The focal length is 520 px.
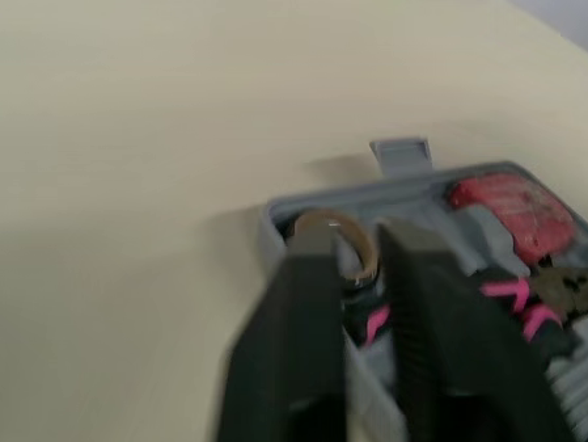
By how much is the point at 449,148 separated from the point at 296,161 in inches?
4.85

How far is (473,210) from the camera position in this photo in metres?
0.26

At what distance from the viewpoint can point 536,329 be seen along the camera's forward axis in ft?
0.68

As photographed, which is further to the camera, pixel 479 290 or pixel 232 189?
pixel 232 189

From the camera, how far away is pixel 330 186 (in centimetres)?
25.7

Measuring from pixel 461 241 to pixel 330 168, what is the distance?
0.248 feet

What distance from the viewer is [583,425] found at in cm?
18.4

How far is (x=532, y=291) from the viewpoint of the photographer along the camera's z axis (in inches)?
8.97

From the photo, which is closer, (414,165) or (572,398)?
(572,398)

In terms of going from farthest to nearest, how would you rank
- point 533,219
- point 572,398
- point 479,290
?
point 533,219 > point 572,398 > point 479,290

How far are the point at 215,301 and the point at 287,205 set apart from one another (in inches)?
2.11

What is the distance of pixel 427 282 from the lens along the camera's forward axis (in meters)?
0.07

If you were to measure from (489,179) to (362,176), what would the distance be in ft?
0.25

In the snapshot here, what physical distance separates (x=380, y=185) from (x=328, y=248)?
17.0 cm

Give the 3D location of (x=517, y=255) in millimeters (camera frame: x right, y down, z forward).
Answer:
(112, 17, 253)

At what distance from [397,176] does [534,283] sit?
0.270 ft

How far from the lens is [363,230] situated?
216 millimetres

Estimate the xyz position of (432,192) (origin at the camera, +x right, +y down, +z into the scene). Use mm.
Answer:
(75, -15, 273)

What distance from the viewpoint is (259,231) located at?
8.23 inches

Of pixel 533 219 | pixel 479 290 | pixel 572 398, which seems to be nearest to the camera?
pixel 479 290

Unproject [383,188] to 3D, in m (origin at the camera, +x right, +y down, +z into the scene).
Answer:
(0.045, -0.016, 0.252)

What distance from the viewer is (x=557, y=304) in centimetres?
22.6
